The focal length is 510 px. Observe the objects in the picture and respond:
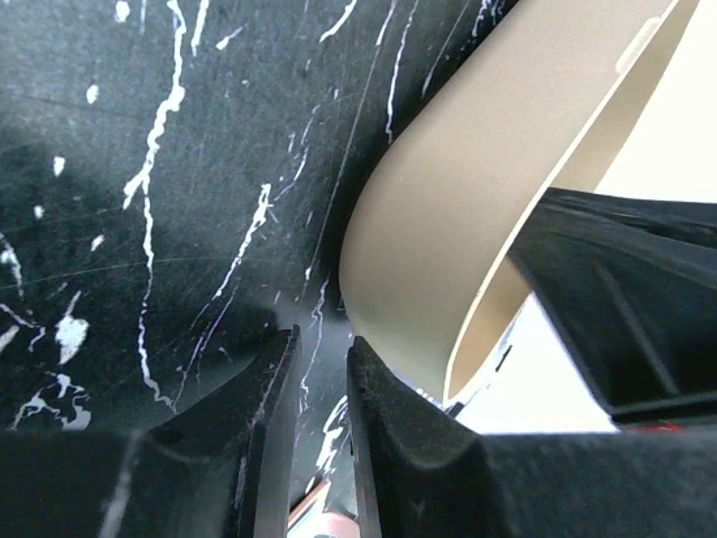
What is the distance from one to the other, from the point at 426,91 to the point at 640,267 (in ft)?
0.26

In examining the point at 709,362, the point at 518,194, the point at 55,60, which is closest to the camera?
the point at 55,60

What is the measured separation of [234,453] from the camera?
0.200 feet

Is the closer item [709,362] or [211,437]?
[211,437]

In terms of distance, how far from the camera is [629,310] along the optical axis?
16.3cm

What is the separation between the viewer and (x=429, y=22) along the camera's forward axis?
0.13m

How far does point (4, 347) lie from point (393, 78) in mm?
102

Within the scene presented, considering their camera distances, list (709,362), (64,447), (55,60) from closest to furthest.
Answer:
(64,447)
(55,60)
(709,362)

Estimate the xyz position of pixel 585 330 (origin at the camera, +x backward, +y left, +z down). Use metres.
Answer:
(-0.176, -0.077, 0.021)

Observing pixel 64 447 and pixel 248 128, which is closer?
pixel 64 447

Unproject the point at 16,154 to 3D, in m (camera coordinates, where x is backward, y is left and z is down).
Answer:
(-0.061, 0.043, -0.014)

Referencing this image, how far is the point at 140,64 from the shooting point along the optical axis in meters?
0.07

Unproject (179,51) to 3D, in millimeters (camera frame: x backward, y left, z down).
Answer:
(-74, 26, -32)

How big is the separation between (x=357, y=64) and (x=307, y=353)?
0.306 feet

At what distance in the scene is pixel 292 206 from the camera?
11.9 centimetres

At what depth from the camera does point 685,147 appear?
0.62 m

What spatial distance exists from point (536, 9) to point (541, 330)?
2.245ft

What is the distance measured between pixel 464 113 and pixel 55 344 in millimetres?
108

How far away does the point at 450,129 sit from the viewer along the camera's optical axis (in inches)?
5.22

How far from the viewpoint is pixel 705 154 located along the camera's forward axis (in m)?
0.61

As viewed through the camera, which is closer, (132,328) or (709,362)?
(132,328)

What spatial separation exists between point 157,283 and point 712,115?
2.282ft

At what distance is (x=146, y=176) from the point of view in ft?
0.26
